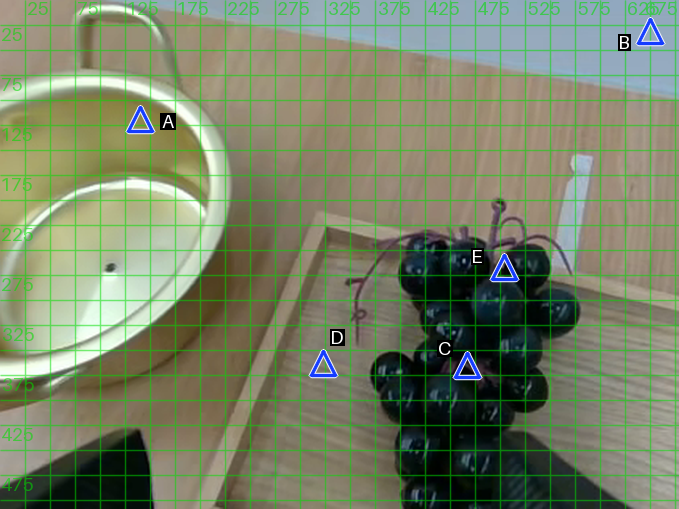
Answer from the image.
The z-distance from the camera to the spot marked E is 27.0 cm.
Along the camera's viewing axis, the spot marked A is 33.0 cm out.
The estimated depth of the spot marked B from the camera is 33.4 cm.
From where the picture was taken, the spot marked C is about 25.4 cm away.
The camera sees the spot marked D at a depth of 30.1 cm.
